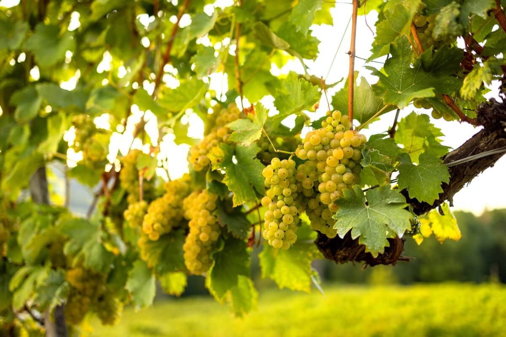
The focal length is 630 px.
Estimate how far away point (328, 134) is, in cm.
81.4
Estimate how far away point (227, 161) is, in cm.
97.2
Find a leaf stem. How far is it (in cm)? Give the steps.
Position in the image: (372, 117)
Endpoints: (356, 129), (389, 104)
Size in the image = √((389 − 356)² + (129 − 104)²) = 41 px
True size ≈ 5.6 cm
Distance from the camera = focal length × true size ÷ size in the image = 630 × 5.6 ÷ 41 = 86.0 cm
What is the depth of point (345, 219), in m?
0.779
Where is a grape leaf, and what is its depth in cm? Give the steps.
Position in the image: (410, 77)
Endpoints: (367, 67), (458, 85)
Size in the image = √((458 − 367)² + (85 − 67)²) = 93 px
True size ≈ 12.3 cm
Distance from the camera = focal length × true size ÷ size in the image = 630 × 12.3 ÷ 93 = 83.3 cm
